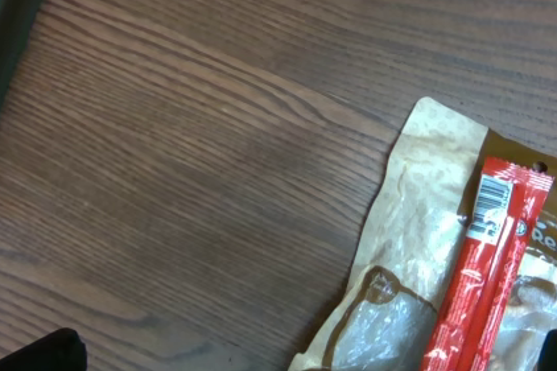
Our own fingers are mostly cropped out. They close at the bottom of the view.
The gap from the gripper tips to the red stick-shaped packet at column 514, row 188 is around 0.161 meters.
